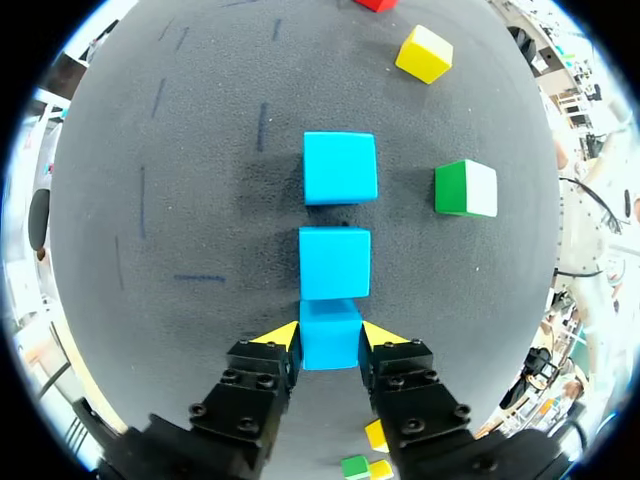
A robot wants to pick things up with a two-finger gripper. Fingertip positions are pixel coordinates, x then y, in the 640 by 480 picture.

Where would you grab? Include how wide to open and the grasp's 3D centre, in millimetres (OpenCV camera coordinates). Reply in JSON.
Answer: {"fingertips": [[452, 240], [457, 145]], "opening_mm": 65, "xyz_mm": [83, -34, 116]}

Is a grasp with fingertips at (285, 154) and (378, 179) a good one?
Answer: Yes

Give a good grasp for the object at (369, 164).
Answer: [[280, 177], [380, 176]]

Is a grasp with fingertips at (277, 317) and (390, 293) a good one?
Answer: No

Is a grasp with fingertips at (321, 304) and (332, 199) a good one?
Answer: No

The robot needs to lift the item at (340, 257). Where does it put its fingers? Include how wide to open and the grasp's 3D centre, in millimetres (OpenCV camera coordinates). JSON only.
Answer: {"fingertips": [[279, 258], [377, 255]], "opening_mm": 53, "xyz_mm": [0, 6, 110]}

